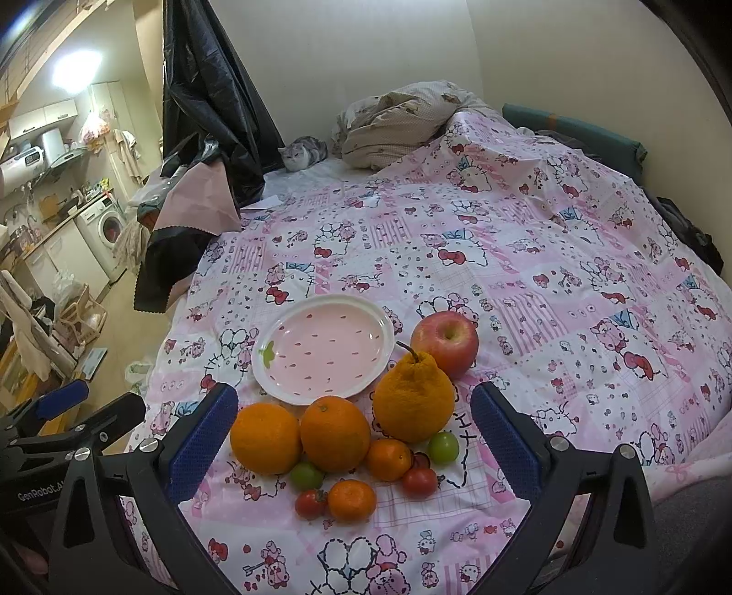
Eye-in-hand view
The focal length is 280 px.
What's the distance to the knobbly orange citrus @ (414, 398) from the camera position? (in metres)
approx. 0.243 metres
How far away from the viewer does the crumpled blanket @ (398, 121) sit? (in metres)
approx. 0.792 metres
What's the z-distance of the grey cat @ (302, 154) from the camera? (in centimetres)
approx. 121.8 centimetres
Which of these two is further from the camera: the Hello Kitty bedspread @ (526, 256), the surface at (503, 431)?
the Hello Kitty bedspread @ (526, 256)
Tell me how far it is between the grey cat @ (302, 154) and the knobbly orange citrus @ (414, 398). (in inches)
approx. 51.5 inches
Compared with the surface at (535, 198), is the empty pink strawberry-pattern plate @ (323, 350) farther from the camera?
nope
